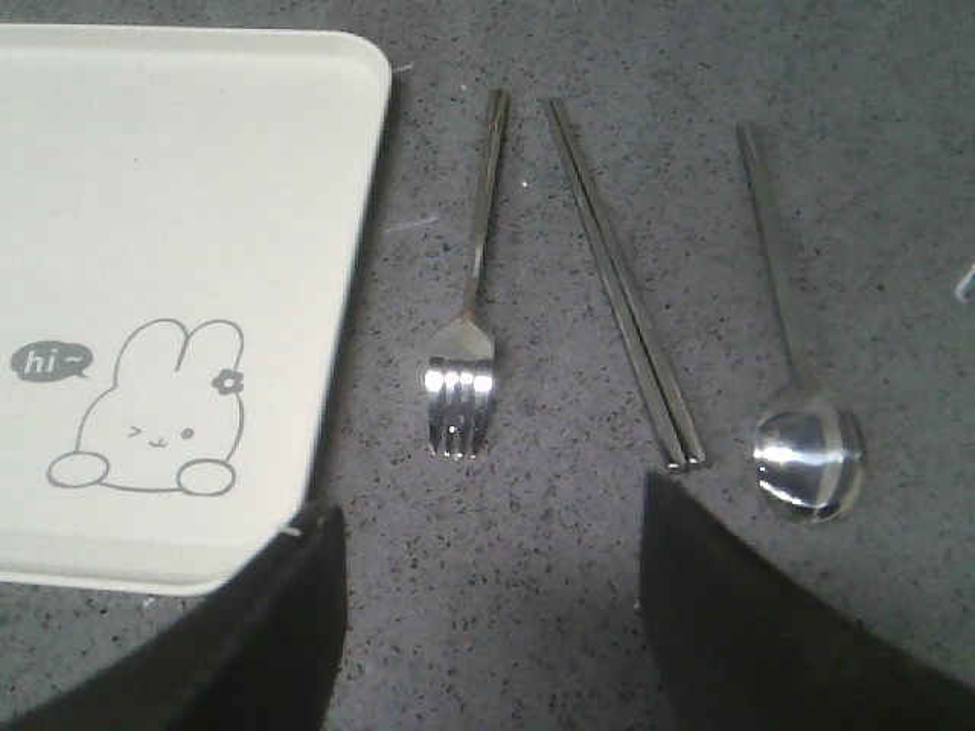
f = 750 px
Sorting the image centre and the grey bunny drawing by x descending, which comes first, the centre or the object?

the centre

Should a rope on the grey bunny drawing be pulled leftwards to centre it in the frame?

no

